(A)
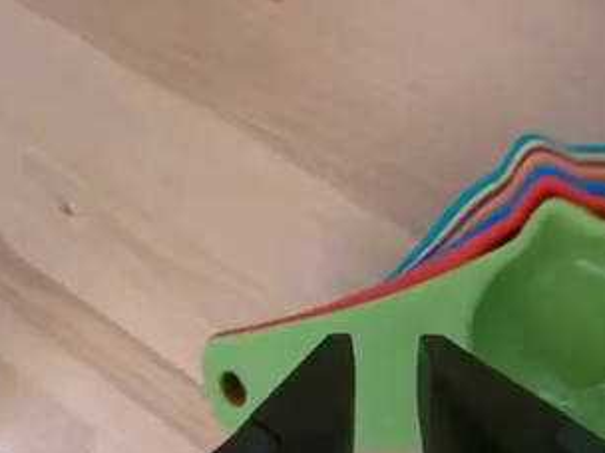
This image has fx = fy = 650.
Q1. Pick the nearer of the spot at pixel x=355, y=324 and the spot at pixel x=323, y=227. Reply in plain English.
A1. Depth-wise, of the spot at pixel x=355, y=324 and the spot at pixel x=323, y=227, the nearer is the spot at pixel x=355, y=324.

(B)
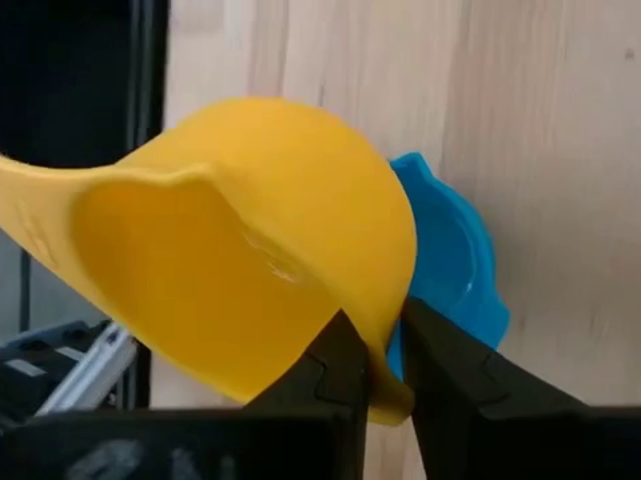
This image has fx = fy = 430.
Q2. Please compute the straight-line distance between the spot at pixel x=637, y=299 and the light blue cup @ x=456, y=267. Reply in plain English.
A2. The direct distance between the spot at pixel x=637, y=299 and the light blue cup @ x=456, y=267 works out to 0.079 m.

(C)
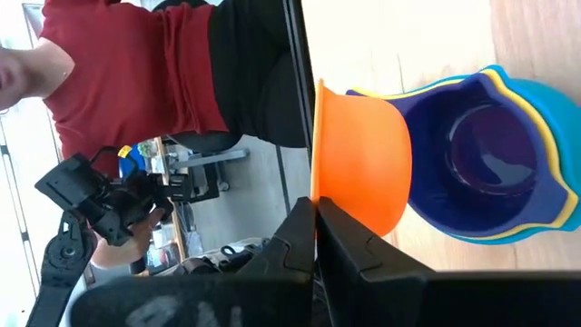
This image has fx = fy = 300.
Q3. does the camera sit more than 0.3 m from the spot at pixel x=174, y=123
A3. yes

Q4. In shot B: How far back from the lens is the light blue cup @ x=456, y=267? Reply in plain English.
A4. The distance from the camera to the light blue cup @ x=456, y=267 is 0.153 m.

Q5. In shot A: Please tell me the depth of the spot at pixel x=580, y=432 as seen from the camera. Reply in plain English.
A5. The camera sees the spot at pixel x=580, y=432 at a depth of 0.068 m.

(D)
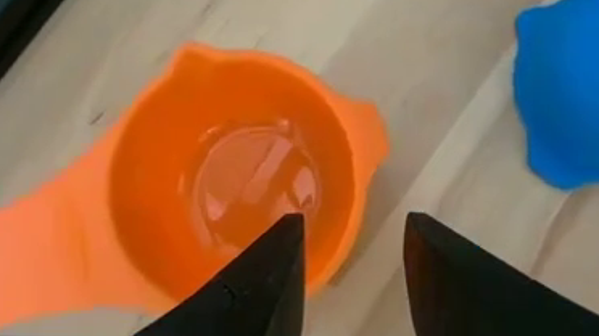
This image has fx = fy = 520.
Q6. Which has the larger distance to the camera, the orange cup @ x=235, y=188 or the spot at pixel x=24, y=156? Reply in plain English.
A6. Of the orange cup @ x=235, y=188 and the spot at pixel x=24, y=156, the one with the larger depth is the spot at pixel x=24, y=156.

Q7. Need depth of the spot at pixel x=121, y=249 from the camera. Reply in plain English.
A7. The camera sees the spot at pixel x=121, y=249 at a depth of 0.139 m.

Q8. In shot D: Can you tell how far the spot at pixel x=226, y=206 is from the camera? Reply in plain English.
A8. The camera sees the spot at pixel x=226, y=206 at a depth of 0.162 m.

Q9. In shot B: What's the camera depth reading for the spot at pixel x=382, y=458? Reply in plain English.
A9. The camera sees the spot at pixel x=382, y=458 at a depth of 0.224 m.

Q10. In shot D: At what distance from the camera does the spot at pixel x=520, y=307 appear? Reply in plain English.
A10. Looking through the camera, the spot at pixel x=520, y=307 is about 0.067 m away.

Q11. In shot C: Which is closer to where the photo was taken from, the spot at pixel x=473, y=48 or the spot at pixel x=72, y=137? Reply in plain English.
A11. In the comparison between the spot at pixel x=473, y=48 and the spot at pixel x=72, y=137, the closer to the camera is the spot at pixel x=473, y=48.

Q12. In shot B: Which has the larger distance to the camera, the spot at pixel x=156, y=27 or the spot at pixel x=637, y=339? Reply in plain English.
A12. Of the pair the spot at pixel x=156, y=27 and the spot at pixel x=637, y=339, the one farther out is the spot at pixel x=156, y=27.

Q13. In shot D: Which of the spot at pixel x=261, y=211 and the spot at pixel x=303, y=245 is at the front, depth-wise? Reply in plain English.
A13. From the camera's viewpoint, the closer of the spot at pixel x=261, y=211 and the spot at pixel x=303, y=245 is the spot at pixel x=303, y=245.

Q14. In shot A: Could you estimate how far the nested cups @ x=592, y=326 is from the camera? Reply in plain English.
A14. Relative to the camera, the nested cups @ x=592, y=326 sits at a depth of 0.143 m.

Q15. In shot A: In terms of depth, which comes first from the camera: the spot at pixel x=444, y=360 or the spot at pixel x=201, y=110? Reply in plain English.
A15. Depth-wise, of the spot at pixel x=444, y=360 and the spot at pixel x=201, y=110, the nearer is the spot at pixel x=444, y=360.

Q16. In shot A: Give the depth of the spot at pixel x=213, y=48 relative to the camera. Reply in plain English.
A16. The spot at pixel x=213, y=48 has a depth from the camera of 0.240 m.

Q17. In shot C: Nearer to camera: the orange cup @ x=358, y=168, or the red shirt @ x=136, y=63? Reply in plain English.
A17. Between the orange cup @ x=358, y=168 and the red shirt @ x=136, y=63, the lens is nearest to the orange cup.

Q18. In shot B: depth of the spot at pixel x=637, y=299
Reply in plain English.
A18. From where the picture was taken, the spot at pixel x=637, y=299 is about 0.164 m away.

